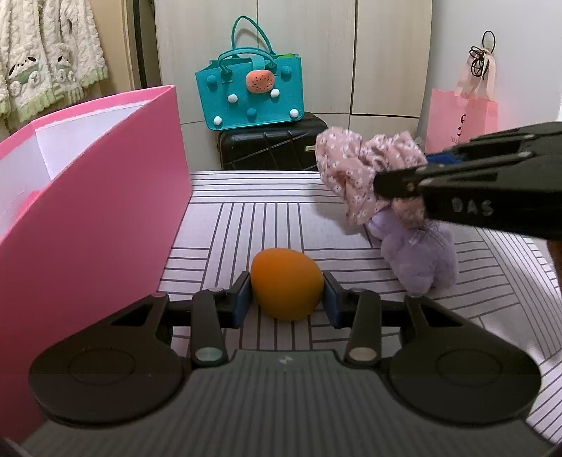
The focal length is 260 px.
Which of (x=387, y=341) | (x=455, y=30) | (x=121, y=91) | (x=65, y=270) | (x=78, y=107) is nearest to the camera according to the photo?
(x=65, y=270)

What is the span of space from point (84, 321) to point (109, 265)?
0.110 ft

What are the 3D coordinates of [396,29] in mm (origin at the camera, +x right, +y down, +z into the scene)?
(432, -713, 741)

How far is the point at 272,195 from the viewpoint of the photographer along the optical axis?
0.252 metres

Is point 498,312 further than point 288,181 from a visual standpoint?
No

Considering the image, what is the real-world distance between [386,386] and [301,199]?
210 mm

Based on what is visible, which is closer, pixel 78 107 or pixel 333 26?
pixel 78 107

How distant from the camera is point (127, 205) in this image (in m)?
0.125

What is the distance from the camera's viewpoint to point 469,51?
54.6 cm

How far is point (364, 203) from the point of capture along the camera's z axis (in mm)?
177

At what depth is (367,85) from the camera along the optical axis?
88.9cm

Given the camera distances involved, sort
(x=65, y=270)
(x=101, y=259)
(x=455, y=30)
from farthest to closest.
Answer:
(x=455, y=30) > (x=101, y=259) > (x=65, y=270)

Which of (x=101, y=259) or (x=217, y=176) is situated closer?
(x=101, y=259)

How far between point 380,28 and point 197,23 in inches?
25.62

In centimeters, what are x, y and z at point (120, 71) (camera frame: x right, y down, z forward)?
(-65.6, -58.3, 78.1)

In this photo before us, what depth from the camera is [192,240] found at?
202mm

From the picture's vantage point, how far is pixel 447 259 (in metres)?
0.149

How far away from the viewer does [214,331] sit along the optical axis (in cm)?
7.3

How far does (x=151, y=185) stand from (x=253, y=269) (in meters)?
0.087

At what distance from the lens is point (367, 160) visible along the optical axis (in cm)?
17.3

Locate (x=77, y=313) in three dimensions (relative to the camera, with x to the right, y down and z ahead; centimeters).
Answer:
(-8.3, 3.9, 7.6)

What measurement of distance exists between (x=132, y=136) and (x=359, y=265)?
174 millimetres

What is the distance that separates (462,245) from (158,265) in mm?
252
